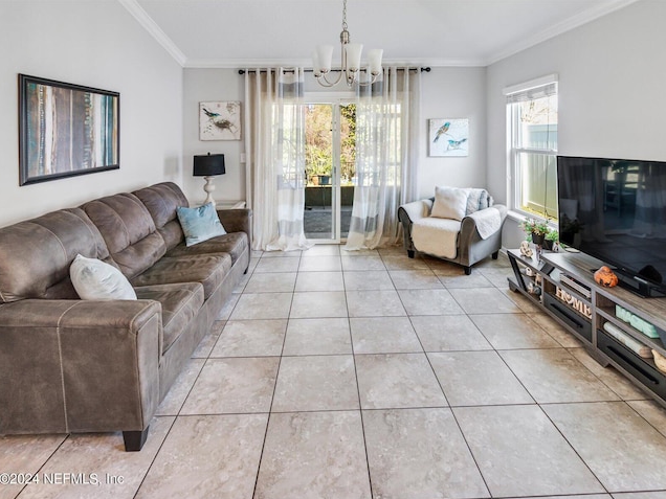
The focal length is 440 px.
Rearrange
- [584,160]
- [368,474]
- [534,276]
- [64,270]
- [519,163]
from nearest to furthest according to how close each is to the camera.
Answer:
[368,474], [64,270], [584,160], [534,276], [519,163]

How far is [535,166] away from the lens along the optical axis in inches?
194

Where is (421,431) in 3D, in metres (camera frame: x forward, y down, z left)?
(2.11, 0.88, -0.43)

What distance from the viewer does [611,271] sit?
285 cm

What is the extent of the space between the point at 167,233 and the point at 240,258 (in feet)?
2.29

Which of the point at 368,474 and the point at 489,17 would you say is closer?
the point at 368,474

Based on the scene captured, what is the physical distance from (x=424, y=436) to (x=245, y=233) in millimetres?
3136

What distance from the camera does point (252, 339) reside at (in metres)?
3.19

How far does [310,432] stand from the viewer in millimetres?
2108

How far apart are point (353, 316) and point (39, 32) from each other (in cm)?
288

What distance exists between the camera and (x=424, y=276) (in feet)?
15.5

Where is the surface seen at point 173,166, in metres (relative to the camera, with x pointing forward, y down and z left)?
(5.51, -1.04, 2.00)

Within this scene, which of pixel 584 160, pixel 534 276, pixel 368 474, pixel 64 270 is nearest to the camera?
pixel 368 474

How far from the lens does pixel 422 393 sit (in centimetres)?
245

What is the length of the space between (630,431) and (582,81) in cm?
302

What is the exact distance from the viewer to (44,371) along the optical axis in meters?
1.91

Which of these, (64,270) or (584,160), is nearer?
(64,270)

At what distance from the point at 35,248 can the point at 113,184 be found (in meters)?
1.77

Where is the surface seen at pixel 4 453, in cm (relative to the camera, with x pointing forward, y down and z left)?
(195, 91, 146)

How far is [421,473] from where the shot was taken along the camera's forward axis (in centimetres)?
184

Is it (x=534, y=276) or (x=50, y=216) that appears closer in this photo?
(x=50, y=216)

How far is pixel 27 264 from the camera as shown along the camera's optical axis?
2117 mm

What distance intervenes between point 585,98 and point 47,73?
4142 millimetres
